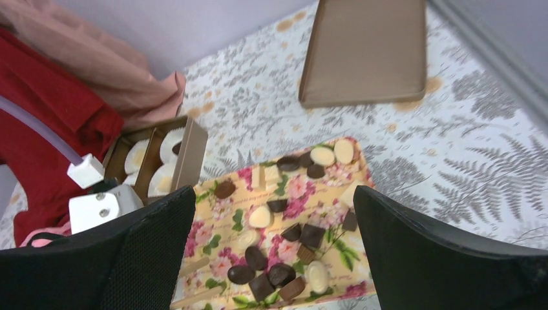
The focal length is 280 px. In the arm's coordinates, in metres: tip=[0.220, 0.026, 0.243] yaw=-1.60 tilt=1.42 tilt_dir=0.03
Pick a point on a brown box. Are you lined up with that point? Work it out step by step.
Brown box: at (366, 55)
Going straight down, the gripper lands at: (352, 265)
Gap right in the image: about 0.072 m
Gap up in the image: about 0.349 m
Image right, in the arm's axes = (cos(yaw), sin(yaw)) = (cos(-1.60), sin(-1.60)) = (-0.029, -1.000)
Image up, in the arm's axes = (-sin(yaw), cos(yaw)) = (1.000, -0.029)
Move = gap right * image right + gap up * image up = 0.072 * (-0.029, -1.000) + 0.349 * (1.000, -0.029) = (0.347, -0.082) m
New position = tip + move = (0.220, 0.026) + (0.347, -0.082) = (0.567, -0.056) m
Length of the move = sqrt(0.347^2 + (-0.082)^2) = 0.357 m
Lined up (within 0.02 m)? 0.357 >= 0.02, so no
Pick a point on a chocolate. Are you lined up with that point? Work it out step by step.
Chocolate: at (240, 274)
Going straight down, the gripper lands at: (352, 265)
Gap right in the image: about -0.145 m
Gap up in the image: about -0.003 m
Image right, in the arm's axes = (cos(yaw), sin(yaw)) = (cos(-1.60), sin(-1.60)) = (-0.029, -1.000)
Image up, in the arm's axes = (-sin(yaw), cos(yaw)) = (1.000, -0.029)
Move = gap right * image right + gap up * image up = -0.145 * (-0.029, -1.000) + (-0.003) * (1.000, -0.029) = (0.001, 0.145) m
New position = tip + move = (0.220, 0.026) + (0.001, 0.145) = (0.221, 0.171) m
Length of the move = sqrt(0.001^2 + 0.145^2) = 0.145 m
Lined up (within 0.02 m)? 0.145 >= 0.02, so no
